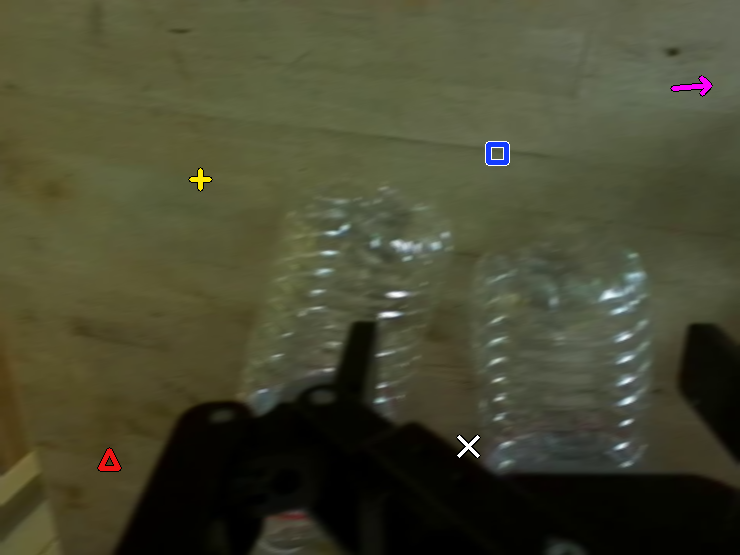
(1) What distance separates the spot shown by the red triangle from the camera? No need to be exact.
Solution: 35 cm.
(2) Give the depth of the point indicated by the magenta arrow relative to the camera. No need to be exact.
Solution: 19 cm.
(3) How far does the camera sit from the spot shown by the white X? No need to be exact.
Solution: 28 cm.
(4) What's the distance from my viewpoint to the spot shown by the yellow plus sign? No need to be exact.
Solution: 26 cm.
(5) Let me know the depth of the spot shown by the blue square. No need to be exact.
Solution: 22 cm.
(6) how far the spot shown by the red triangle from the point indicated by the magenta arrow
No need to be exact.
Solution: 36 cm.
